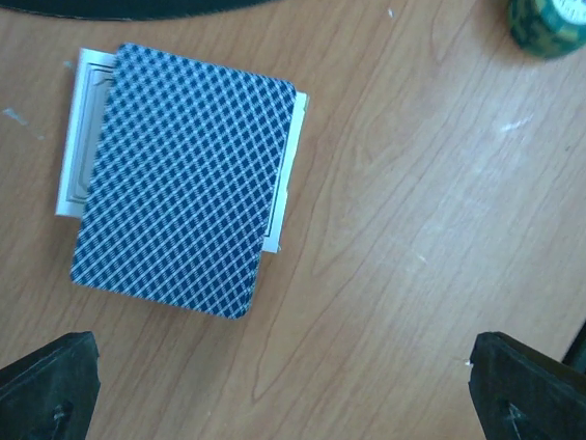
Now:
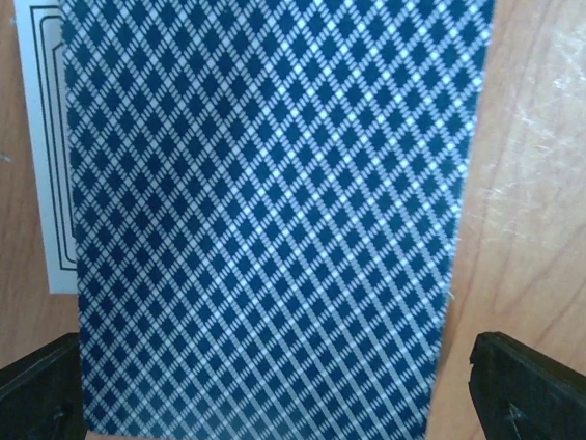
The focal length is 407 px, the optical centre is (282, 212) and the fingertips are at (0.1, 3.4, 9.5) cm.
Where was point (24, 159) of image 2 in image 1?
[52, 139]
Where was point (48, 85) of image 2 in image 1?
[85, 102]
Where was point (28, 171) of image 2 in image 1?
[52, 147]
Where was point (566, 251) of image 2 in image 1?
[353, 244]
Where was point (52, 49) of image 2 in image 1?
[94, 84]
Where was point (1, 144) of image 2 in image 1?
[38, 129]
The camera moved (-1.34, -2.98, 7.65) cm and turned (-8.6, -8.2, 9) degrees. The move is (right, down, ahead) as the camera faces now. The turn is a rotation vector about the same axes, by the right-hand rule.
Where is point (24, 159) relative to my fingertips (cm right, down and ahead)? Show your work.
Match in image 1: (52, 139)
Lens distortion: small
Corrected for the turn = (52, 139) rotated by (8.6, 8.2, -9) degrees = (105, 113)
Parallax in x = 105 - 24 = 81 px
Pixels from centre = 105 - 282 = -177 px
Depth = (focal length × move right - pixels from centre × move ahead) / parallax = (407 × (-1.34) - (-177) × 7.65) / 81 = (-545.38 - (-1354.05)) / 81 = 808.67 / 81 = 10.0 cm
Right of the camera = (x - centre x) × depth / focal length = (24 - 282) × 10.0 / 407 = -6.3 cm
Down from the camera = (y - centre y) × depth / focal length = (159 - 212) × 10.0 / 407 = -1.3 cm
From the fingertips = (right, down, depth) - fingertips = (-6.3, -1.3, 10.0) - (0.1, 3.4, 9.5) = (-6.4, -4.7, 0.5) cm
If I closed now, would that point be between the fingertips? no
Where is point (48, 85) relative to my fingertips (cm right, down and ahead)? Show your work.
Match in image 1: (85, 102)
Lens distortion: small
Corrected for the turn = (85, 102) rotated by (8.6, 8.2, -9) degrees = (126, 70)
Parallax in x = 126 - 48 = 78 px
Pixels from centre = 126 - 282 = -156 px
Depth = (focal length × move right - pixels from centre × move ahead) / parallax = (407 × (-1.34) - (-156) × 7.65) / 78 = (-545.38 - (-1193.4)) / 78 = 648.02 / 78 = 8.3 cm
Right of the camera = (x - centre x) × depth / focal length = (48 - 282) × 8.3 / 407 = -4.8 cm
Down from the camera = (y - centre y) × depth / focal length = (85 - 212) × 8.3 / 407 = -2.6 cm
From the fingertips = (right, down, depth) - fingertips = (-4.8, -2.6, 8.3) - (0.1, 3.4, 9.5) = (-4.9, -6.0, -1.2) cm
If I closed now, would that point be between the fingertips? no
